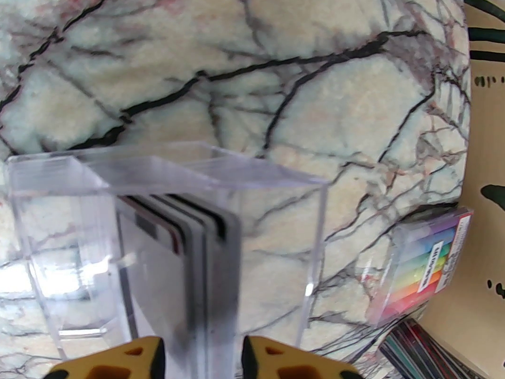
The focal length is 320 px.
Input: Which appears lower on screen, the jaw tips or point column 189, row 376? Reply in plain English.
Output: In the picture, point column 189, row 376 appears lower than the jaw tips.
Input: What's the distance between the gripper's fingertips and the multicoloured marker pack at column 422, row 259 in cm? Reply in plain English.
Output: 21.7 cm, roughly.
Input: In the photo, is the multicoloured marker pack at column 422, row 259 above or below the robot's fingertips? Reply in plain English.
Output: The multicoloured marker pack at column 422, row 259 appears above the robot's fingertips in the photo.
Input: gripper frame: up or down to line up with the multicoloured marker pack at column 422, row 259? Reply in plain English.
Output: Move the gripper down.
